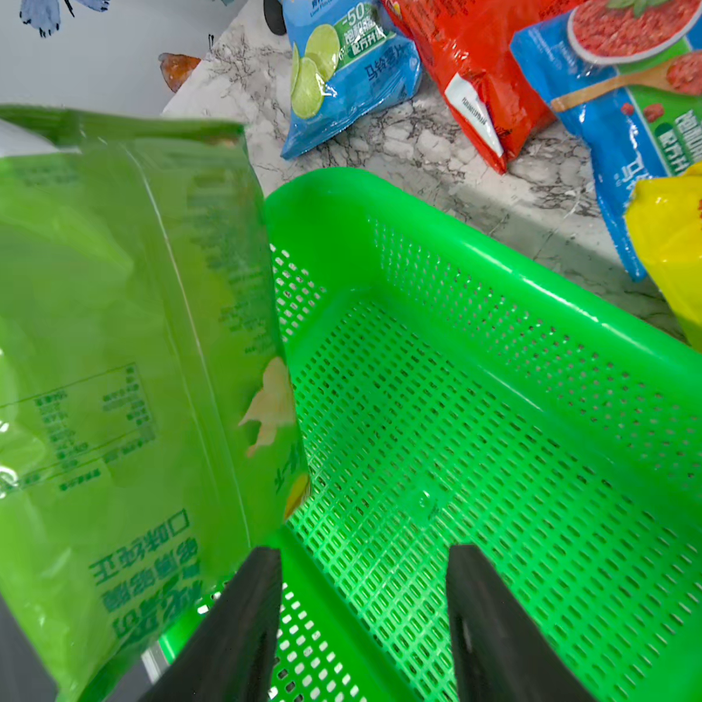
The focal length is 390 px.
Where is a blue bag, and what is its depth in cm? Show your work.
Position in the image: (356, 64)
Endpoints: (291, 78), (420, 80)
Size in the image = √((420 − 291)² + (80 − 78)²) = 129 px
Real size ≈ 11.8 cm
Depth = focal length × real size / size in the image = 390 × 11.8 / 129 = 35.7 cm
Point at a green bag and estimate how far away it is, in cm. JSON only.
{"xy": [36, 264], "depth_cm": 11.6}
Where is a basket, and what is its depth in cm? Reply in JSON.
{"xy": [695, 532], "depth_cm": 21.1}
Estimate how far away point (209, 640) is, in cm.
6.4
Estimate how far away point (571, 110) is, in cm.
24.3
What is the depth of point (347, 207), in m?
0.260
